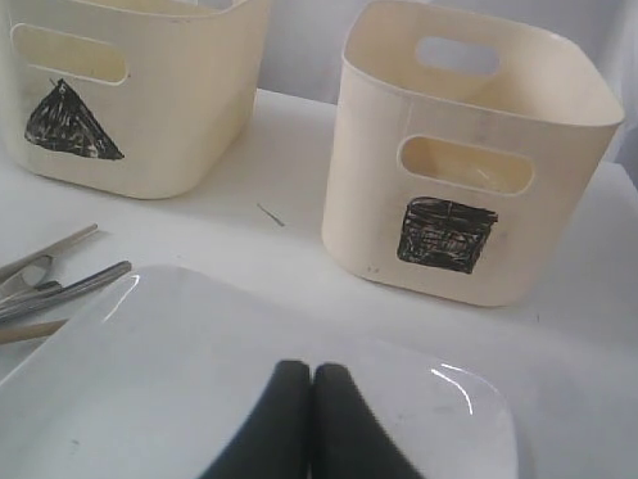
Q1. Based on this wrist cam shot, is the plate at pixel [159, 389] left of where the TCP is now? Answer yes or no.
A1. Yes

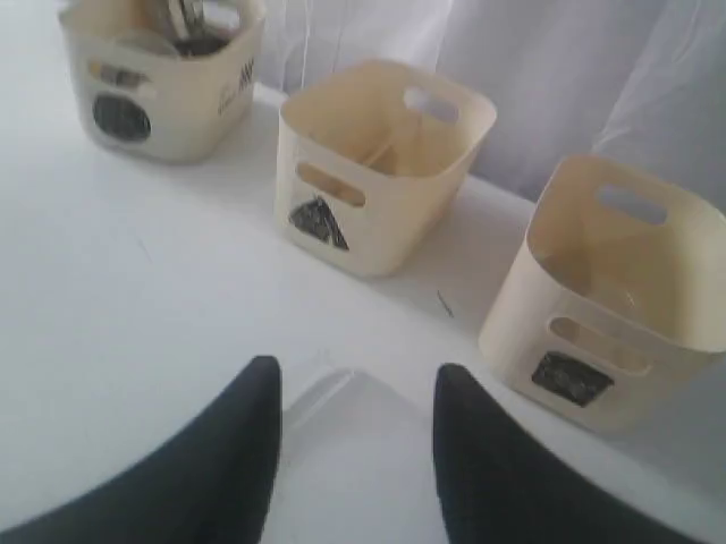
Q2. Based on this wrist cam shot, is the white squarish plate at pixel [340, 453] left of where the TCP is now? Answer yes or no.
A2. Yes

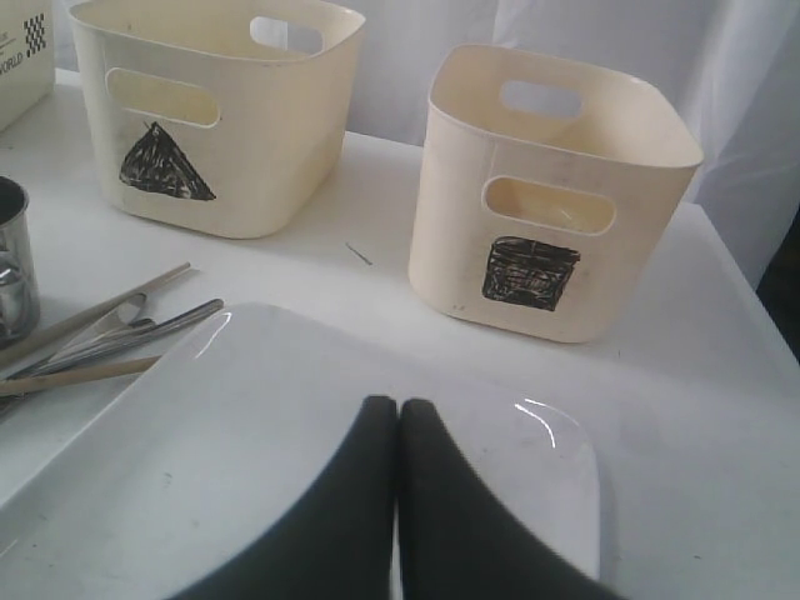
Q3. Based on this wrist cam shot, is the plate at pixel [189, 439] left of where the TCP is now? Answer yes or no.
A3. Yes

